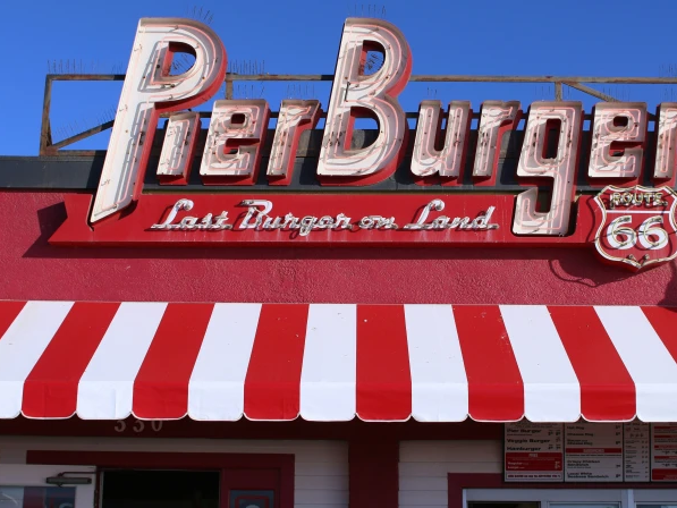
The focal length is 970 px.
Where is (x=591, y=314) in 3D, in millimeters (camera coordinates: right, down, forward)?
(2417, 580, 9212)

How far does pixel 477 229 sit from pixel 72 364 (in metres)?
3.99

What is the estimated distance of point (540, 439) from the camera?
30.1ft

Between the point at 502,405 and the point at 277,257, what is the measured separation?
9.26ft

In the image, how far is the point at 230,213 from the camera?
31.5 ft

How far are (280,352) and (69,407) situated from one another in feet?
5.95

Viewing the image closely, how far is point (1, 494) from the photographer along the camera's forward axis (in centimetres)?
937

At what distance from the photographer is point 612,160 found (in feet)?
31.6

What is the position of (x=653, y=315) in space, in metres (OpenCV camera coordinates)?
(3.02, 0.59, 9.20)

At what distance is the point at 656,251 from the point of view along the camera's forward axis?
369 inches

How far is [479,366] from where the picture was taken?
27.2ft

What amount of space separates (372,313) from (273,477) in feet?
5.99

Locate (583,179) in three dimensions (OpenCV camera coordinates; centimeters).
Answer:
(248, -75, 972)

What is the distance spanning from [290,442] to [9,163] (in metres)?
4.01

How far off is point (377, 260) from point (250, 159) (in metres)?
1.62

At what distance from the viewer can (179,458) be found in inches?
367

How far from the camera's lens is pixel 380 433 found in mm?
9132

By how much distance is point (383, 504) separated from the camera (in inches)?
355
